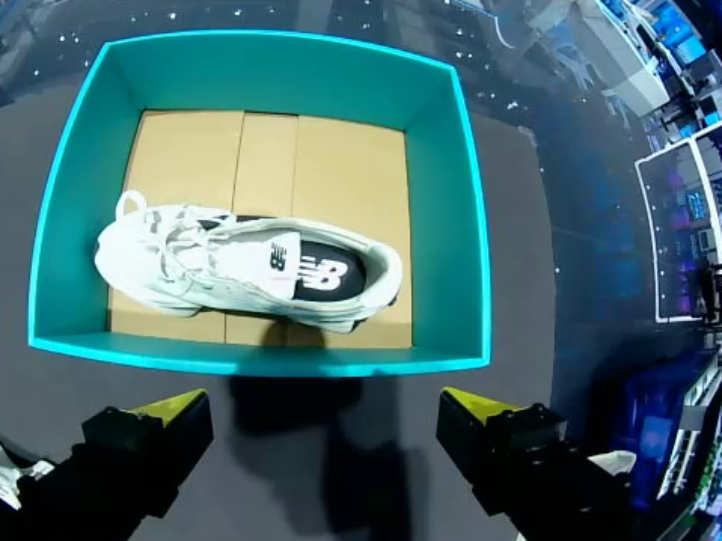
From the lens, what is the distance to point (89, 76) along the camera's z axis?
6.90 inches

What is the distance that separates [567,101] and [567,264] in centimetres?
44.8

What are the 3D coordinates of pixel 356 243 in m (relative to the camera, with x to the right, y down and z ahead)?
(-0.004, -0.022, 0.262)

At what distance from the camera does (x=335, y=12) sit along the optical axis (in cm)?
42.9

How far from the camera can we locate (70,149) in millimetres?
173

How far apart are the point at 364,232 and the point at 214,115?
239mm

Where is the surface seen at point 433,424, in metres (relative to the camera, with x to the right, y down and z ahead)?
(0.095, 0.191, 0.363)

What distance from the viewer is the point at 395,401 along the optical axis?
0.354 m

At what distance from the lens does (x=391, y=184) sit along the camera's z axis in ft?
1.275

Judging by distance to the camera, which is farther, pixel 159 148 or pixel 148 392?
pixel 159 148

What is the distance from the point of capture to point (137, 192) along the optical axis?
29.8 centimetres

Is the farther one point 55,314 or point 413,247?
point 413,247

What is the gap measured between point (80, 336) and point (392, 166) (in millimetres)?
395

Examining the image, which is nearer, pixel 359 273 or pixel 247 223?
pixel 247 223

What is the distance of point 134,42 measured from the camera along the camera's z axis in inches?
7.63

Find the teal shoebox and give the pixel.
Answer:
(258,350)

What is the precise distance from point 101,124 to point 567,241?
69.4 cm

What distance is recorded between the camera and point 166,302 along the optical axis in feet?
0.757
